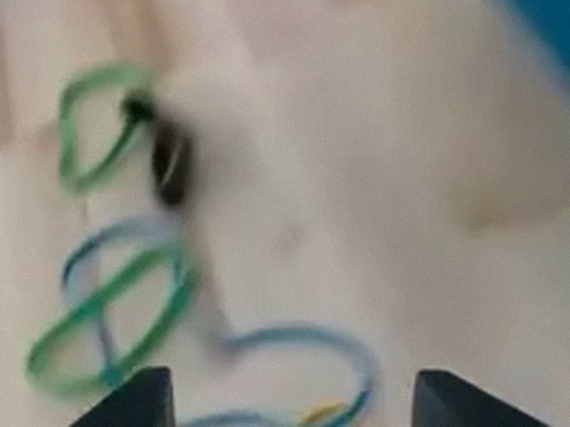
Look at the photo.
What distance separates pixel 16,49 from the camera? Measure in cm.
The camera is 42 centimeters from pixel 16,49.
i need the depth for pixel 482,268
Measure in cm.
The camera is 28 centimeters from pixel 482,268.
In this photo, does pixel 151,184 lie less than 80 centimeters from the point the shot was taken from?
Yes.
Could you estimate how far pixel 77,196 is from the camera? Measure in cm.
The depth is 35 centimeters.
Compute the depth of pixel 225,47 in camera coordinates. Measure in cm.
The depth is 38 centimeters.
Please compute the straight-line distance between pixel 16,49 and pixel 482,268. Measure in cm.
Roughly 27 centimeters in a straight line.
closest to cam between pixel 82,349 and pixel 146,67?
Pixel 82,349 is nearer.
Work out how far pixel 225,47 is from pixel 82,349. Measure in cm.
Estimated: 15 centimeters.
